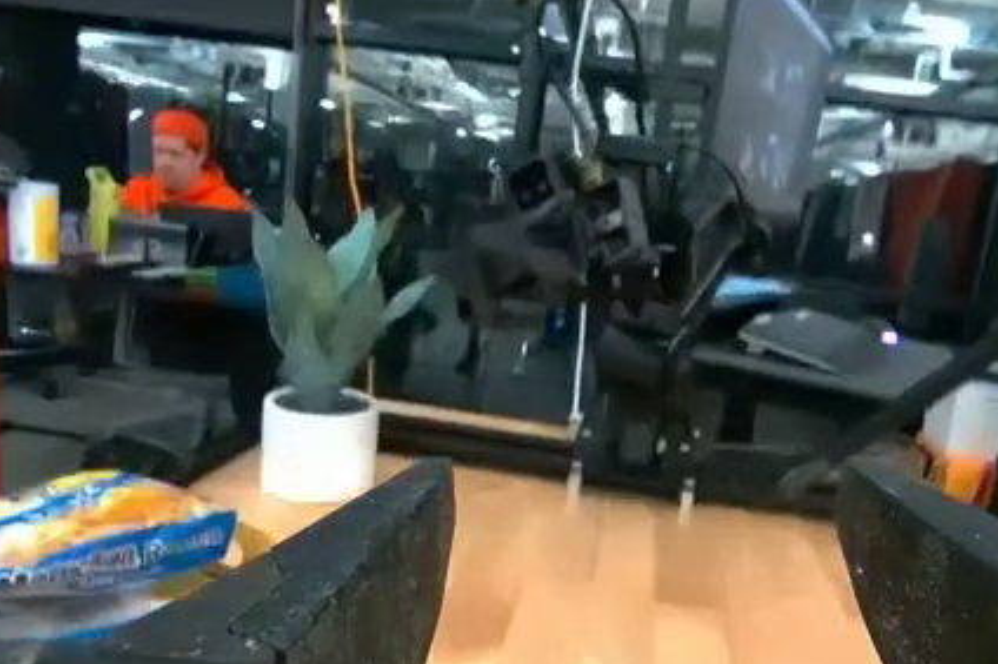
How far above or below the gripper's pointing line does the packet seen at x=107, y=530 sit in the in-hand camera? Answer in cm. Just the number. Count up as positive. -12.1
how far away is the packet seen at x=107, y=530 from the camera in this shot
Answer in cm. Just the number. 31.5
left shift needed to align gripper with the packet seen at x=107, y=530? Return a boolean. True
